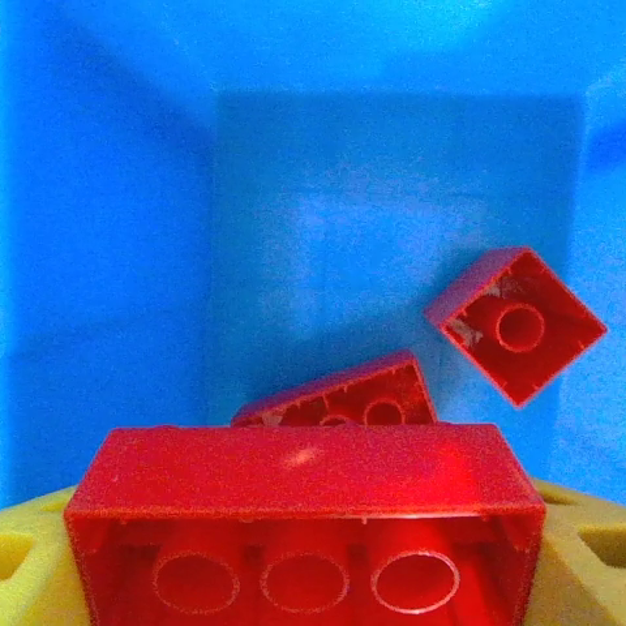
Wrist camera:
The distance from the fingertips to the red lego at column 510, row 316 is 89 millimetres.
